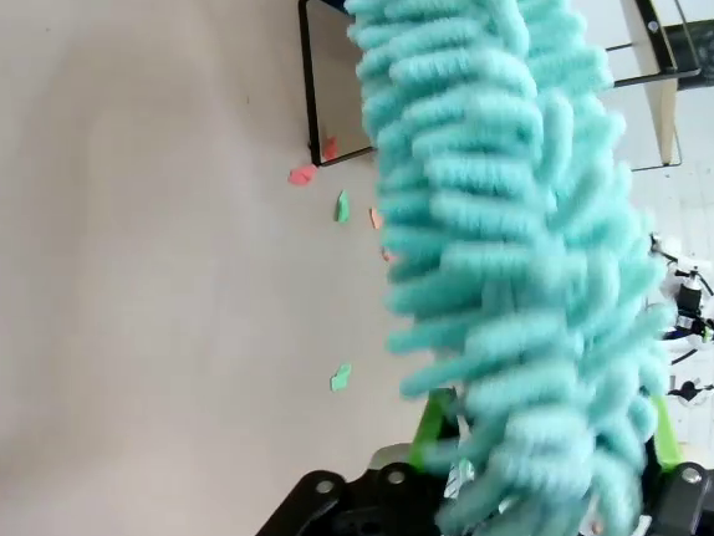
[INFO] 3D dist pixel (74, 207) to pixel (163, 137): 4.0 inches
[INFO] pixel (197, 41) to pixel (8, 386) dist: 13.2 inches
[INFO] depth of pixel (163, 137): 13.6 inches
